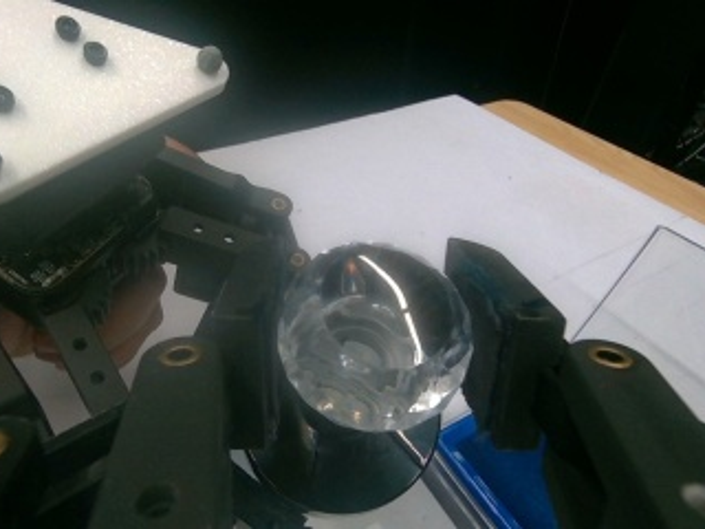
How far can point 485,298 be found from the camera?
8.5 cm

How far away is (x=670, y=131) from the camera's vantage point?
159.6cm

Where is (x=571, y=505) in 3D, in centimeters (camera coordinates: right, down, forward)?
(3.0, 3.4, 6.8)

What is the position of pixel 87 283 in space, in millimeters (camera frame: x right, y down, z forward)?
(-75, 5, 131)

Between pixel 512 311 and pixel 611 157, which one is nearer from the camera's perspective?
pixel 512 311

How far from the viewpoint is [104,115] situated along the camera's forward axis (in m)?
0.093

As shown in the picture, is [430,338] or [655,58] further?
[655,58]

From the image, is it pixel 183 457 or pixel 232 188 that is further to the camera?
pixel 232 188

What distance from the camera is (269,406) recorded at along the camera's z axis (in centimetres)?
7.9

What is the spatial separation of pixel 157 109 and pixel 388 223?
0.273m

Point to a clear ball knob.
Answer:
[373,336]

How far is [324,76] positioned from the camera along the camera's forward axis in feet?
3.913

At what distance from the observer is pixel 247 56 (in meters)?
1.024

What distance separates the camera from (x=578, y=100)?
1339 millimetres

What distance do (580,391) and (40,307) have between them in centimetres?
12.4

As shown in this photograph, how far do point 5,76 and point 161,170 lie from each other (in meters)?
0.062

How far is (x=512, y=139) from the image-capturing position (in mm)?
480

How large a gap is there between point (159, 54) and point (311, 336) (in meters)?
0.071
